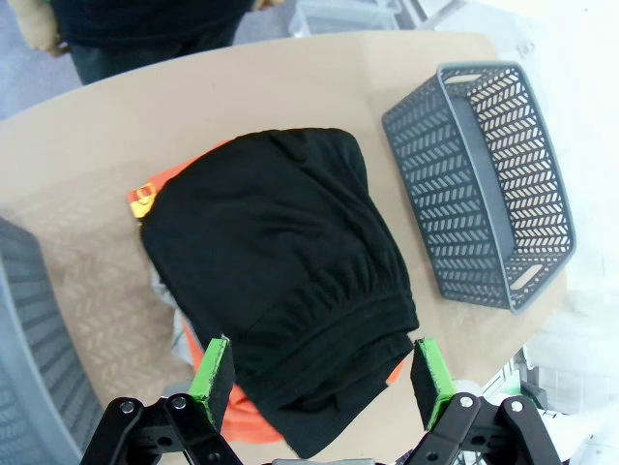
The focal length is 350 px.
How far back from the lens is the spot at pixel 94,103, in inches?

About 9in from the camera.

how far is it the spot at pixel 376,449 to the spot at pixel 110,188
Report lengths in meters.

Roughly 0.41m.

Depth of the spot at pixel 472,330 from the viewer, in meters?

Maybe 0.40m.

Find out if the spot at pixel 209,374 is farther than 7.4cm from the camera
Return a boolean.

True

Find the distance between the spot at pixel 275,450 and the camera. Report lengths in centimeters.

30cm.

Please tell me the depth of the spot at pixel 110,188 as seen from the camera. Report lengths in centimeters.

It's about 24cm away.

